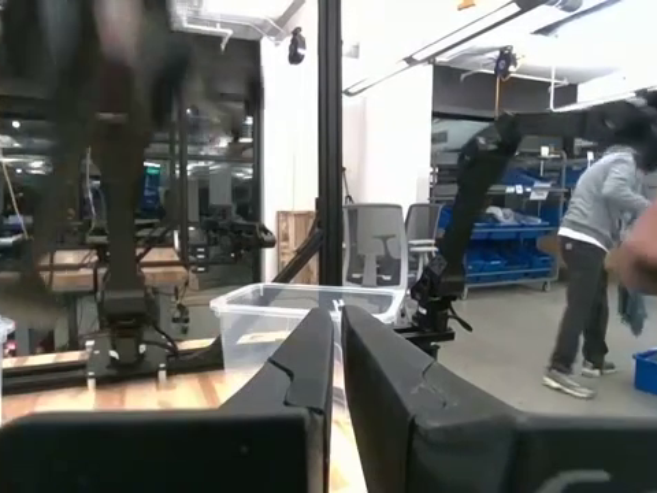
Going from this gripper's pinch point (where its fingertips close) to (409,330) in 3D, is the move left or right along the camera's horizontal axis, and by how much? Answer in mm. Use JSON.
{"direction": "right", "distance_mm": 166}

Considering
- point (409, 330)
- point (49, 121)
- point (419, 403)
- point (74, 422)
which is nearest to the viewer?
point (74, 422)

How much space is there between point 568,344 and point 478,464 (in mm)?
3136

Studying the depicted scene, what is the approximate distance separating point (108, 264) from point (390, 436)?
68.4cm

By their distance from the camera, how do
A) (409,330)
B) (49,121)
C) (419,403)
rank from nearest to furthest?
(419,403)
(49,121)
(409,330)

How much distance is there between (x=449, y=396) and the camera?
2.54 inches

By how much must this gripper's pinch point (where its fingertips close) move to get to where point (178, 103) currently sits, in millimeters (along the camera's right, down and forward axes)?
(-83, -97, 123)

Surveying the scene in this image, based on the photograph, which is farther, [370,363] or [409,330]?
[409,330]

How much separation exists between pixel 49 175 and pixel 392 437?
0.18 metres

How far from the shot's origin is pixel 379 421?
7.4 cm

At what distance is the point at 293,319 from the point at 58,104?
424mm

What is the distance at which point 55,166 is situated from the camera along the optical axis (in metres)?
0.18

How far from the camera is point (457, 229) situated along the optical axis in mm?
849

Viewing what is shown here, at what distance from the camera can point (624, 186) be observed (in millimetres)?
2514

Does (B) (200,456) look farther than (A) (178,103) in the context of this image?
No

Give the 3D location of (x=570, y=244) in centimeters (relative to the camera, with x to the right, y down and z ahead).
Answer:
(144.3, -1.2, 273.6)

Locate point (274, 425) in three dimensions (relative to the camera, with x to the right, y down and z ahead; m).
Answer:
(-0.004, 0.014, 0.035)

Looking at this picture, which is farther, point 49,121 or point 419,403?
point 49,121

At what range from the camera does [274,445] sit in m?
0.04

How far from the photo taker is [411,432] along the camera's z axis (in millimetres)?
61

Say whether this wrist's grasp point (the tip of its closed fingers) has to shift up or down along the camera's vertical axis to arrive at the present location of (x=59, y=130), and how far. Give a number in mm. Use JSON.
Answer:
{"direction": "up", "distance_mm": 72}

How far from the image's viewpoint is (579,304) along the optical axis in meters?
2.72

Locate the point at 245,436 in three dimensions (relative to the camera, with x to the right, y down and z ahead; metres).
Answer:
(-0.007, 0.015, 0.034)

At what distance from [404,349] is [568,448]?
4.3 cm

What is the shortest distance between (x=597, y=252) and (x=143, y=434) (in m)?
3.04

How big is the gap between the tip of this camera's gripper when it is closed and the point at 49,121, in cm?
16.5

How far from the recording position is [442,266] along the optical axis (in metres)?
0.89
